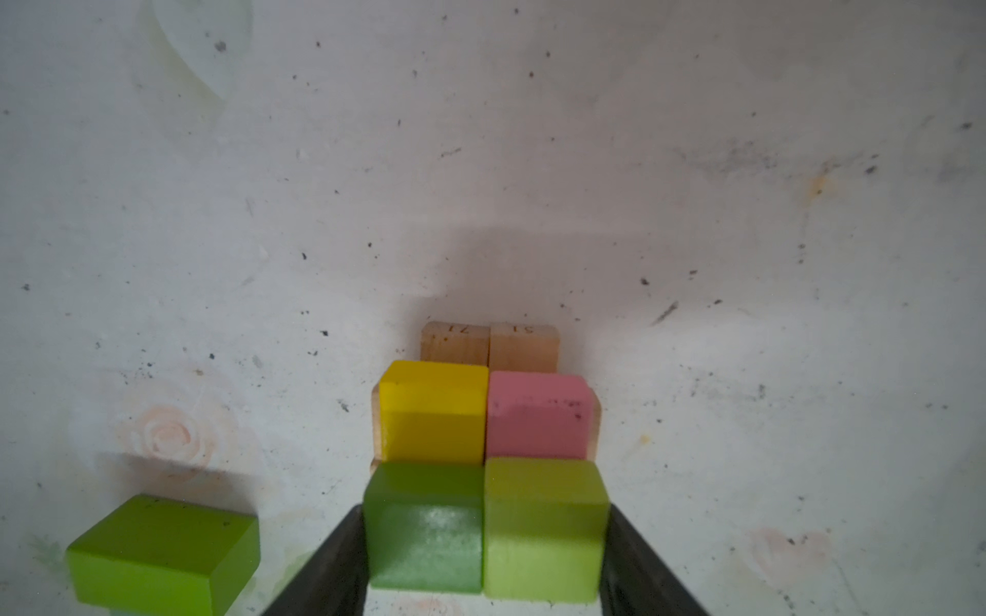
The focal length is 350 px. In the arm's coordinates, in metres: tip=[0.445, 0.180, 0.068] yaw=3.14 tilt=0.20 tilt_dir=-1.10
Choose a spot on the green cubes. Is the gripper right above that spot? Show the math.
Green cubes: pixel (424, 527)
Where the gripper would land: (479, 524)
Error right in the picture ≈ -0.014 m
Error up in the picture ≈ 0.004 m
Picture right, in the arm's axes = (cos(yaw), sin(yaw)) = (cos(3.14), sin(3.14)) = (-1.000, 0.002)
Picture up, in the arm's axes = (-sin(yaw), cos(yaw)) = (-0.002, -1.000)
Move = error right × picture right + error up × picture up = -0.014 × (-1.000, 0.002) + 0.004 × (-0.002, -1.000) = (0.014, -0.004) m
New position = tip + move = (0.445, 0.180) + (0.014, -0.004) = (0.459, 0.176) m
Distance to move = √(0.014² + (-0.004)²) = 0.015 m
Lined up (within 0.02 m)? 0.015 < 0.02, so yes
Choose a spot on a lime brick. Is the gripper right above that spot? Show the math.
Lime brick: pixel (159, 555)
Where the gripper would land: (479, 524)
Error right in the picture ≈ -0.138 m
Error up in the picture ≈ -0.051 m
Picture right, in the arm's axes = (cos(yaw), sin(yaw)) = (cos(3.14), sin(3.14)) = (-1.000, 0.002)
Picture up, in the arm's axes = (-sin(yaw), cos(yaw)) = (-0.002, -1.000)
Move = error right × picture right + error up × picture up = -0.138 × (-1.000, 0.002) + (-0.051) × (-0.002, -1.000) = (0.138, 0.051) m
New position = tip + move = (0.445, 0.180) + (0.138, 0.051) = (0.583, 0.231) m
Distance to move = √(0.138² + 0.051²) = 0.147 m
Lined up (within 0.02 m)? 0.147 ≥ 0.02, so no
